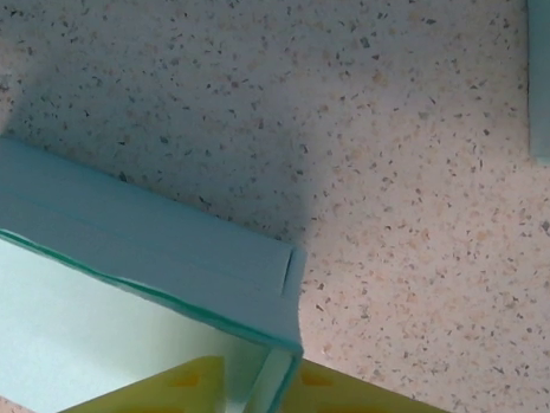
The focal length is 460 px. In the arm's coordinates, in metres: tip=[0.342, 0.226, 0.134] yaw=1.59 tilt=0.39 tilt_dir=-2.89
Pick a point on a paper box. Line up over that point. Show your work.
Paper box: at (38, 276)
Going straight down, the gripper lands at: (247, 379)
Error right in the picture ~ -0.048 m
Error up in the picture ~ 0.019 m
Picture right, in the arm's axes = (cos(yaw), sin(yaw)) = (cos(1.59), sin(1.59)) = (-0.019, 1.000)
Picture up, in the arm's axes = (-sin(yaw), cos(yaw)) = (-1.000, -0.019)
Move = error right * picture right + error up * picture up = -0.048 * (-0.019, 1.000) + 0.019 * (-1.000, -0.019) = (-0.018, -0.048) m
Goal = tip + move = (0.342, 0.226) + (-0.018, -0.048) = (0.324, 0.178) m
Length of the move = sqrt((-0.018)**2 + (-0.048)**2) = 0.051 m
Already lined up (within 0.02 m)? 0.051 >= 0.02, so no
